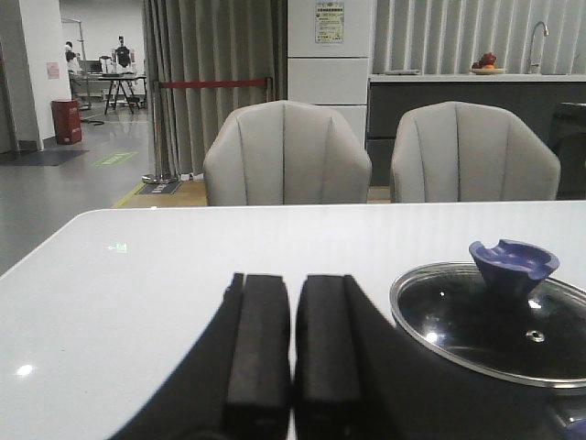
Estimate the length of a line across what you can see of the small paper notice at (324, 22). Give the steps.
Physical span ≈ 19.0 cm
Opposite edges: (315, 22), (343, 22)
Apparent span = 343 - 315 = 28 px
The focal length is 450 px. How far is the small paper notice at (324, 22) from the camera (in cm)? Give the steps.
Distance = focal length * physical span / apparent span = 450 * 19.0 / 28 = 305.4 cm
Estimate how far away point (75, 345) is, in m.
0.455
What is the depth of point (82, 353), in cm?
44.2
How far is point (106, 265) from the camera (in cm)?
63.1
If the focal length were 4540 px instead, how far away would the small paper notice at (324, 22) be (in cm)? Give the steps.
Distance = focal length * physical span / apparent span = 4540 * 19.0 / 28 = 3080.7 cm
